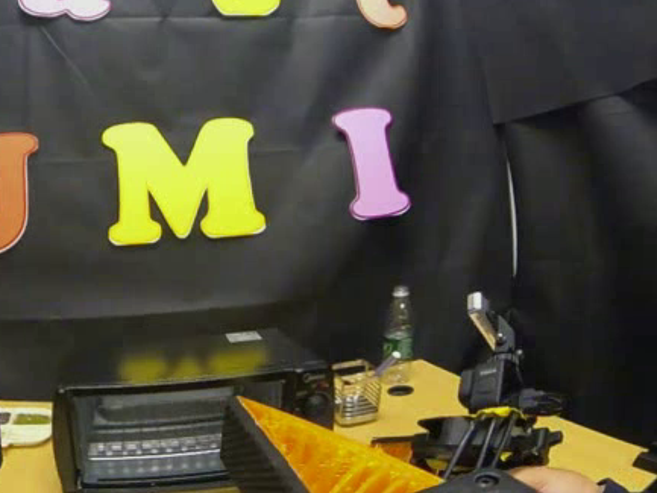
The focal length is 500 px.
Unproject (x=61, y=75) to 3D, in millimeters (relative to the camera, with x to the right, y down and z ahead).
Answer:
(-535, -415, 839)

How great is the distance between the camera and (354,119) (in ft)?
3.607

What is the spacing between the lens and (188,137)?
0.958 m

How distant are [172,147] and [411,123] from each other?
59.0cm

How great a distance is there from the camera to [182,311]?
0.930 meters

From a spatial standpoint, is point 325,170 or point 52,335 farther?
point 325,170

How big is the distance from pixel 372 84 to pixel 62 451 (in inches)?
42.35

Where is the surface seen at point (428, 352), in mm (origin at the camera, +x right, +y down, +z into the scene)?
(264, 287, 1159)

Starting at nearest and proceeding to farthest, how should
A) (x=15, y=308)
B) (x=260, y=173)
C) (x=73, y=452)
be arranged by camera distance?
1. (x=73, y=452)
2. (x=15, y=308)
3. (x=260, y=173)

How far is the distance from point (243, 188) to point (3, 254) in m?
0.518

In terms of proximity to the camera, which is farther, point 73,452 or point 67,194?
point 67,194

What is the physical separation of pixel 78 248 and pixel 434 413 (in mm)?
743

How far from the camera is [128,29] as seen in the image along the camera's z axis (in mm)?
894

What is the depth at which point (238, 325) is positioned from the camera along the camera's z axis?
3.207 feet

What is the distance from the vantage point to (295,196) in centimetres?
103.9

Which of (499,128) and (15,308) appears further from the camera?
(499,128)

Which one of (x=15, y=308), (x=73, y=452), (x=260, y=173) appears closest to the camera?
(x=73, y=452)

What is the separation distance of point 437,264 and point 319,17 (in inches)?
28.47

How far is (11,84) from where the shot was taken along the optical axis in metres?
0.791

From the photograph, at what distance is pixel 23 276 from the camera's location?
0.799 meters

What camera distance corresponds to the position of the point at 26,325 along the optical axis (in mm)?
799

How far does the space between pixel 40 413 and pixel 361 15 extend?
1.245 metres

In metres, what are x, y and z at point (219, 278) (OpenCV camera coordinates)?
(-0.219, 0.073, 0.962)
